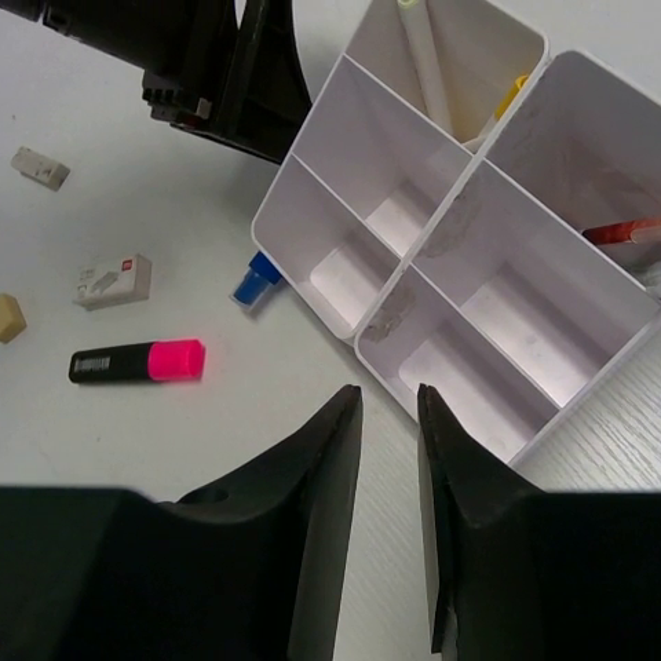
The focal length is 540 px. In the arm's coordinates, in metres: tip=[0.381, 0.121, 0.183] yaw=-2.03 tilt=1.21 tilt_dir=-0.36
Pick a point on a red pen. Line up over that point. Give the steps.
Red pen: pixel (660, 227)
Where the gripper would land: (474, 457)
Error right in the picture ≈ 0.091 m
Error up in the picture ≈ 0.078 m
Picture right, in the arm's axes = (cos(yaw), sin(yaw)) = (cos(-2.03), sin(-2.03)) = (-0.443, -0.896)
Picture up, in the arm's axes = (-sin(yaw), cos(yaw)) = (0.896, -0.443)
Move = error right · picture right + error up · picture up = 0.091 · (-0.443, -0.896) + 0.078 · (0.896, -0.443) = (0.030, -0.116) m
New position = tip + move = (0.381, 0.121) + (0.030, -0.116) = (0.411, 0.005) m
Distance to move = √(0.030² + (-0.116)²) = 0.120 m
Lined up before moving (within 0.02 m)? 0.120 ≥ 0.02, so no
